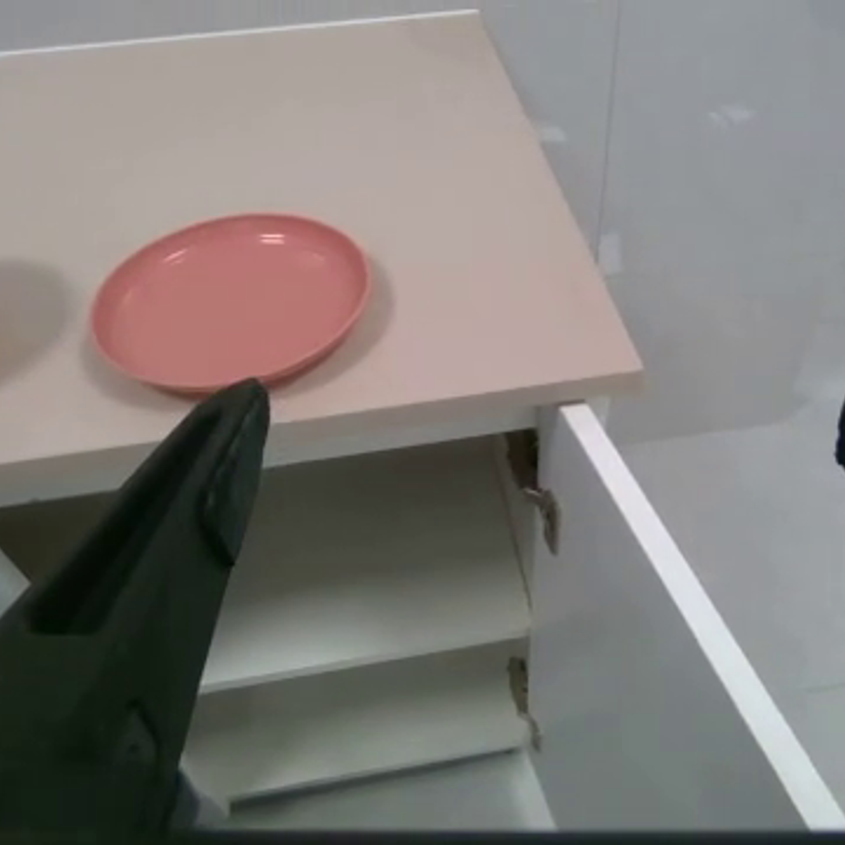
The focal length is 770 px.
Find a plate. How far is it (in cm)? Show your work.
Location: (228, 296)
Opposite edges: (93, 326), (372, 282)
Size in pixels = sqrt((372 - 93)**2 + (326 - 282)**2) = 282 px
Physical size ~ 16.8 cm
Depth = focal length * physical size / size in pixels = 770 * 16.8 / 282 = 45.9 cm
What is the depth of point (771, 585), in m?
1.200
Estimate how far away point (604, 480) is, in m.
0.418
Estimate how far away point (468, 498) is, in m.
0.817
